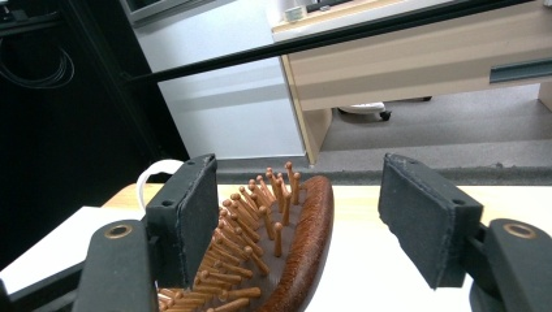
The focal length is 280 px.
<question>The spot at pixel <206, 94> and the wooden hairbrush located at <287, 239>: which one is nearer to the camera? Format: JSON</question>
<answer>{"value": "wooden hairbrush located at <287, 239>"}</answer>
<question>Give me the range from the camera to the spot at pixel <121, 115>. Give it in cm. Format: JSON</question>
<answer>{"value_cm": 138.6}</answer>
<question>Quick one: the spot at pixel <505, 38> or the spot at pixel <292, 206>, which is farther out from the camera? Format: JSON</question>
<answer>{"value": "spot at pixel <505, 38>"}</answer>
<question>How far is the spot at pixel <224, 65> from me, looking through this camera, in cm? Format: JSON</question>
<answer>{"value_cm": 106.1}</answer>
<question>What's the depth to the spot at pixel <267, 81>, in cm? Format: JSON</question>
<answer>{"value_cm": 137.8}</answer>
